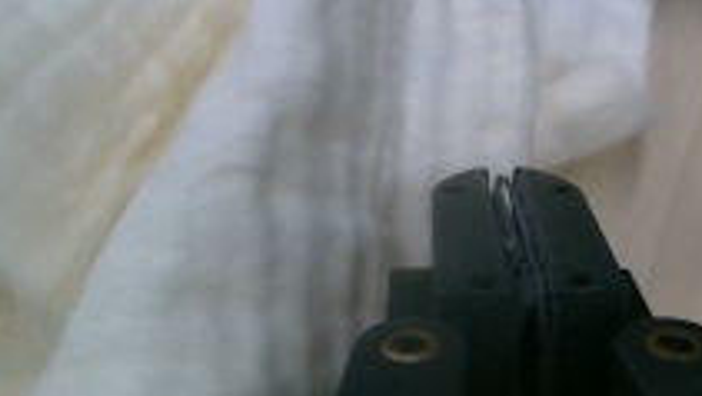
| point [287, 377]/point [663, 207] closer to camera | Point [287, 377]. |
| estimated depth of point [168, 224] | 9.2 centimeters. |
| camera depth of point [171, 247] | 9.1 centimeters. |
